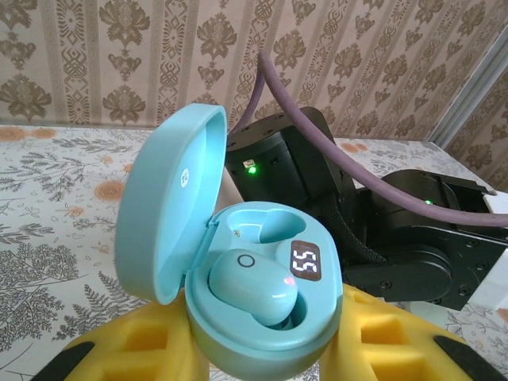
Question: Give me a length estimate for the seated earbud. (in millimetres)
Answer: It comes to about 20mm.

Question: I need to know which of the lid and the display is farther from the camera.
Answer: The display.

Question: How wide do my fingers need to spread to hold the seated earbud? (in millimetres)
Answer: I'd estimate 13mm.

